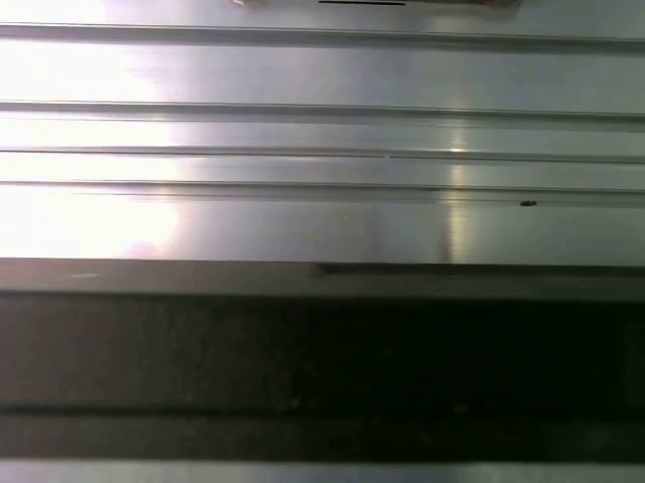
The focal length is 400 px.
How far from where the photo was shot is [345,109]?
0.677 ft

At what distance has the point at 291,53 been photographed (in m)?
0.205

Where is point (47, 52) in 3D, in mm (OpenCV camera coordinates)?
(-139, -99, 202)

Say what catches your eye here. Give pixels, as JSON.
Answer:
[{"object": "dark band", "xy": [323, 351]}, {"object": "thin grey strip", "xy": [323, 276]}]

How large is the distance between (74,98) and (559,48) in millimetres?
255

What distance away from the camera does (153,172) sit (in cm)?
20.9

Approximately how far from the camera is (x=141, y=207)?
210mm

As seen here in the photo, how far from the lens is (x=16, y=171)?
0.680 feet

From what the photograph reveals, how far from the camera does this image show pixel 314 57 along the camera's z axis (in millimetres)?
205

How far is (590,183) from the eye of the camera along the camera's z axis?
21.4cm

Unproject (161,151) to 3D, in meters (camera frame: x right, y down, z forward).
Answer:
(-0.083, -0.050, 0.209)

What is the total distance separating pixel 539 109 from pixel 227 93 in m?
0.164

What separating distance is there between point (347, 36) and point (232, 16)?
60 millimetres

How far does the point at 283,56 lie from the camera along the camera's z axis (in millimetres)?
204
